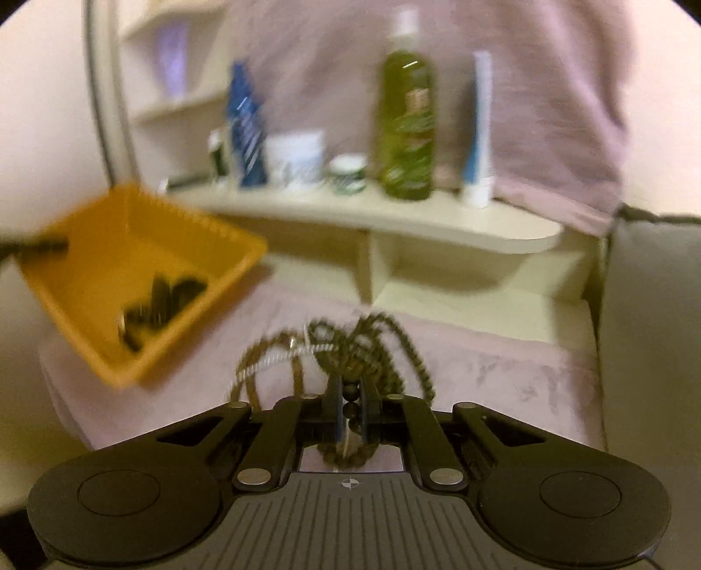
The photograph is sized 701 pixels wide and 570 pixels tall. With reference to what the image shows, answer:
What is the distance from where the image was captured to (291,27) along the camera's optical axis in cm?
25.7

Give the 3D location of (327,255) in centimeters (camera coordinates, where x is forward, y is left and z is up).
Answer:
(41.8, 2.7, 6.0)

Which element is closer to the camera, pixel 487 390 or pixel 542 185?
pixel 487 390

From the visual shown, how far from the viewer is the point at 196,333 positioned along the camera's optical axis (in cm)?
30.1

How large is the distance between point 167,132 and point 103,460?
0.493 m

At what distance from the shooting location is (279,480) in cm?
5.6

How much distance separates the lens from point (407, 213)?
265 mm

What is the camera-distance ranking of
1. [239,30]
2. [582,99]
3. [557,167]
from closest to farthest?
1. [582,99]
2. [557,167]
3. [239,30]

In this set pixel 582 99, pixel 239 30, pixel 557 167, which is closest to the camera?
pixel 582 99

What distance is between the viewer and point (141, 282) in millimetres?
342

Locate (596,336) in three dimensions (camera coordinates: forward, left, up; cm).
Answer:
(27.2, -26.3, -3.6)

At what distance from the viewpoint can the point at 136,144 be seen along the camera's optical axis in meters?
0.350

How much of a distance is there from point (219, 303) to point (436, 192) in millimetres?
256

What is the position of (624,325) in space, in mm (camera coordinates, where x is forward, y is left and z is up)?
(186, -214, -17)

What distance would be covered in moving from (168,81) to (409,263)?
39.7cm

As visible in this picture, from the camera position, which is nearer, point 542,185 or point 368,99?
point 542,185

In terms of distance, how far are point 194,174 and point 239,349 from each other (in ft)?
1.125

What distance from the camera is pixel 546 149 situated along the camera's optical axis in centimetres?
23.3

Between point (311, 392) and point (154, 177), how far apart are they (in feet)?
1.290

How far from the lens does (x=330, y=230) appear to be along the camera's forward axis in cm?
41.0

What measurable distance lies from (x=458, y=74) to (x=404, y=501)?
314 mm

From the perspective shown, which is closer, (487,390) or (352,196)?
(487,390)

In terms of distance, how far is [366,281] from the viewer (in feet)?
1.054
